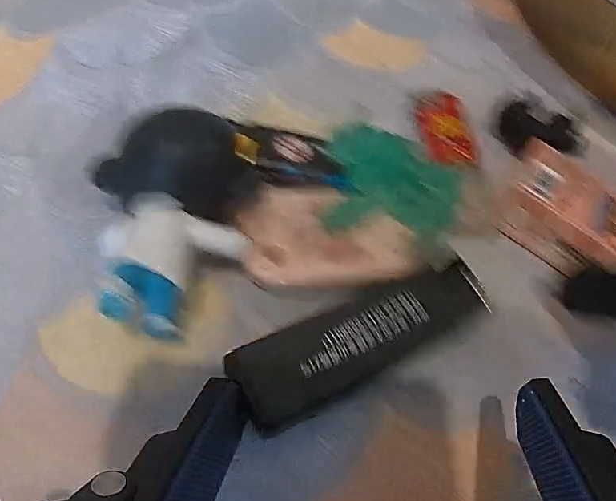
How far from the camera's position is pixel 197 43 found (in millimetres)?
197

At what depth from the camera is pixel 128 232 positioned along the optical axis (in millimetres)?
128

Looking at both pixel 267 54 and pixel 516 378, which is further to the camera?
pixel 267 54

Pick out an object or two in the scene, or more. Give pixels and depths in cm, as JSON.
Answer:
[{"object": "helmeted figurine", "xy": [167, 212], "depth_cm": 12.8}, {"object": "black fuzzy toy", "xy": [535, 124], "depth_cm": 20.1}, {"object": "green cut-out", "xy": [395, 188], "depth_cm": 14.9}, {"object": "black stapler-like bar", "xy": [355, 342], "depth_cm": 12.8}, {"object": "pink box", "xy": [571, 212], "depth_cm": 16.4}, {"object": "red box", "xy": [447, 128], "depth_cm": 19.3}]

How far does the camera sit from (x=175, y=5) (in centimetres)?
20.3

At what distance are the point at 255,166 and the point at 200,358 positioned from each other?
66mm

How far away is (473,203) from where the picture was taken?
17.7cm

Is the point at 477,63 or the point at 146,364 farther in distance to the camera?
the point at 477,63

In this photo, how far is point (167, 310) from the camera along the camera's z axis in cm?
12.0

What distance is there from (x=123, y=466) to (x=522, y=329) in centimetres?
13.1

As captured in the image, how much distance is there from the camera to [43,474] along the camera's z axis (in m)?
0.105

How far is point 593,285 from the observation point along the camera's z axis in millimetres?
140

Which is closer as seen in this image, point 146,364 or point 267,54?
point 146,364

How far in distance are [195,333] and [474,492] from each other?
0.090 m

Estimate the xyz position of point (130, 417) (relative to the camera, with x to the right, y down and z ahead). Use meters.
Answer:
(-0.048, 0.043, 0.119)

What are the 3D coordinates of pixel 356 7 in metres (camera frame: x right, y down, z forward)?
(0.024, -0.140, 0.259)

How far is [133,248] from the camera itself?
121 millimetres

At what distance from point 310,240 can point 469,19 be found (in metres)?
0.223
